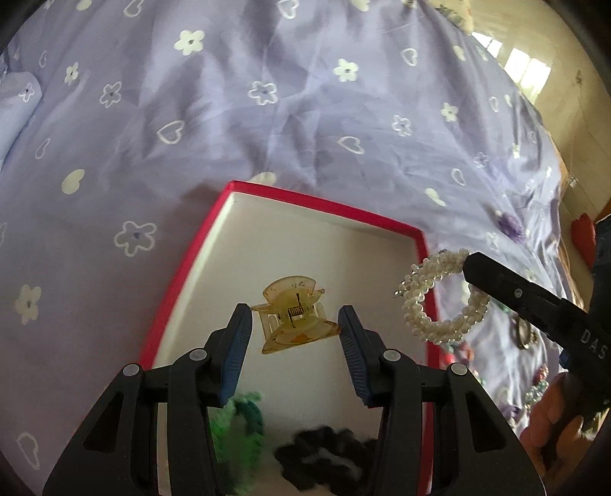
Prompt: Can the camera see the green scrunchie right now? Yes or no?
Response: yes

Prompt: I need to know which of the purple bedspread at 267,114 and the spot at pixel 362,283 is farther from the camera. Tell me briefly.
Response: The purple bedspread at 267,114, by depth.

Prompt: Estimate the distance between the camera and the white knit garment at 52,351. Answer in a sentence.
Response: No white knit garment in view, so I can't say.

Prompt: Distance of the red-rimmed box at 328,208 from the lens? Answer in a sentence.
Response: It's about 0.235 m away.

